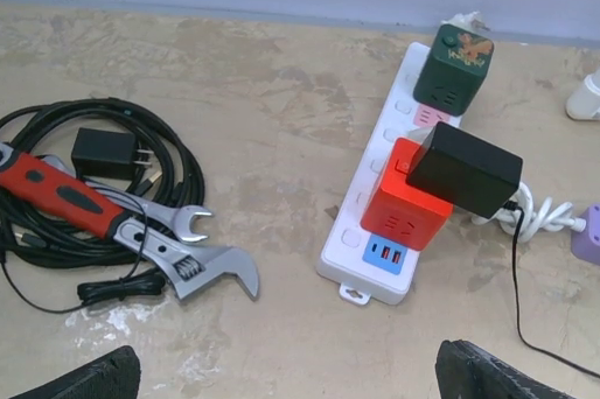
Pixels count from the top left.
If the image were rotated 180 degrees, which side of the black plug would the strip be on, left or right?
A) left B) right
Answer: B
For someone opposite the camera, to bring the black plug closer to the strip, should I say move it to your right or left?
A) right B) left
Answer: A
